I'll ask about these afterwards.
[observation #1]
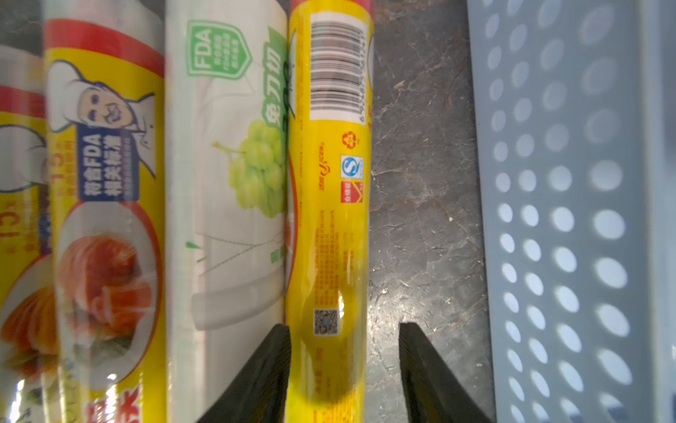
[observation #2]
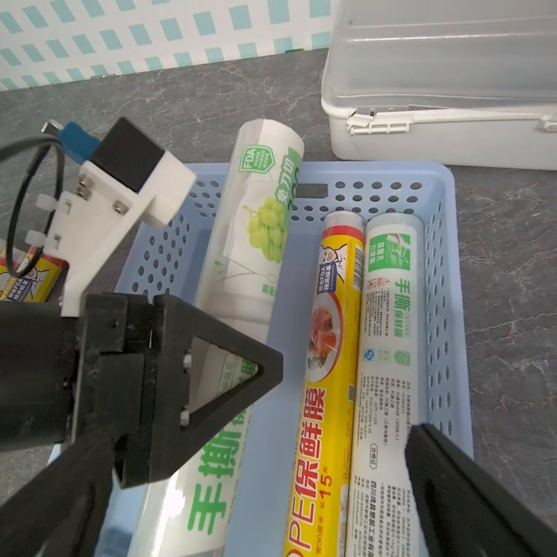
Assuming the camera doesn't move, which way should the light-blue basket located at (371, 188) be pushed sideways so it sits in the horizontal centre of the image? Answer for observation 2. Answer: Left
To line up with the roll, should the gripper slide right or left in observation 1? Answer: Left
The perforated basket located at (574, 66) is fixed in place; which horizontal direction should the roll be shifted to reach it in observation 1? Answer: Right
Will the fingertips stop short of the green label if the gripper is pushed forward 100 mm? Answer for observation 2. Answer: Yes
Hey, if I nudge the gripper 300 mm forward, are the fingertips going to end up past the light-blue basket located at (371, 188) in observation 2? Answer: Yes
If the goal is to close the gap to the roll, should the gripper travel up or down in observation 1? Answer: Up
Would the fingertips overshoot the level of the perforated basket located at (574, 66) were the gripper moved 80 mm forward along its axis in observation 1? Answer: Yes
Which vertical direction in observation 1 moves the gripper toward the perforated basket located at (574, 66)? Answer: Up
